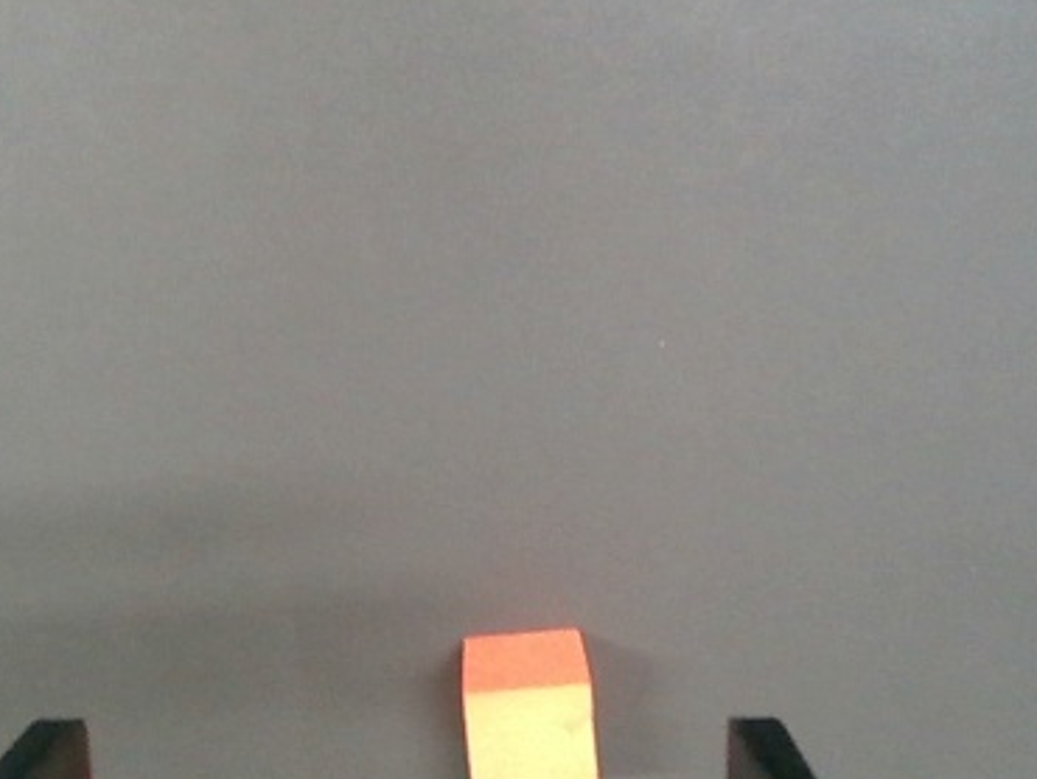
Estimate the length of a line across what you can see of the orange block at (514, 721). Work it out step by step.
Real size ≈ 6.0 cm
Opposite edges: (467, 725), (593, 715)
Apparent size = √((593 - 467)² + (725 - 715)²) = 126 px
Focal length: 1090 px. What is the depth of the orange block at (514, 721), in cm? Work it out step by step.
Distance = focal length × real size / apparent size = 1090 × 6.0 / 126 = 51.9 cm
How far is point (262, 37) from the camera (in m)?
0.508
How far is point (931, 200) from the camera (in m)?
0.518
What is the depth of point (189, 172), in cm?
52.1
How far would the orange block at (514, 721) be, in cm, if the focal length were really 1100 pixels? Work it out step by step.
Distance = focal length × real size / apparent size = 1100 × 6.0 / 126 = 52.4 cm
